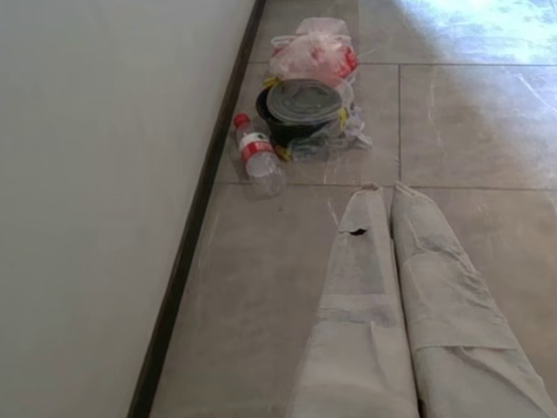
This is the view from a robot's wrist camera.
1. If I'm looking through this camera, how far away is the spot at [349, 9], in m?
1.52 m
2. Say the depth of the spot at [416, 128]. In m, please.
1.16 m
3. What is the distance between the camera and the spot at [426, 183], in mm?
1059 mm
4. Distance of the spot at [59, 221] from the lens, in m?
0.60 m
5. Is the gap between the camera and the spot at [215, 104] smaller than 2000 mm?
Yep
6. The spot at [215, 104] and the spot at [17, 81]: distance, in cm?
64 cm
